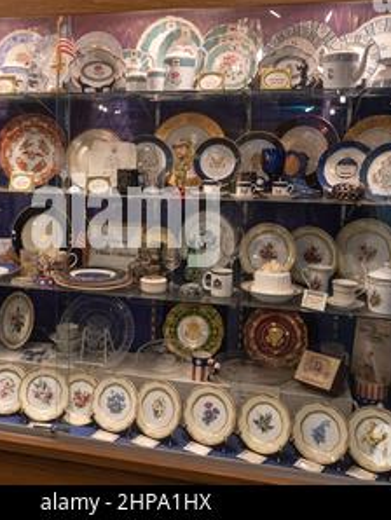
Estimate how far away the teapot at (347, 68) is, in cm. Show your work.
Edge pixels: (320, 65), (367, 65)
Actual span ≈ 13.7 cm
Span in pixels = 367 - 320 = 47 px
Focal length ≈ 580 px
Distance from the camera = focal length × actual span / span in pixels = 580 × 13.7 / 47 = 169.1 cm
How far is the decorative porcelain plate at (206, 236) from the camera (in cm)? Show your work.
Edge pixels: (206, 210), (206, 269)
Actual span ≈ 19.9 cm
Span in pixels = 269 - 210 = 59 px
Distance from the camera = focal length × actual span / span in pixels = 580 × 19.9 / 59 = 195.6 cm
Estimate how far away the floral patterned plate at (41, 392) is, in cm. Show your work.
Edge pixels: (43, 369), (43, 422)
Actual span ≈ 18.4 cm
Span in pixels = 422 - 369 = 53 px
Distance from the camera = focal length × actual span / span in pixels = 580 × 18.4 / 53 = 201.4 cm
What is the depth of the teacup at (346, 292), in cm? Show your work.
Edge pixels: (331, 292), (362, 292)
Actual span ≈ 9.4 cm
Span in pixels = 362 - 331 = 31 px
Distance from the camera = focal length × actual span / span in pixels = 580 × 9.4 / 31 = 175.9 cm
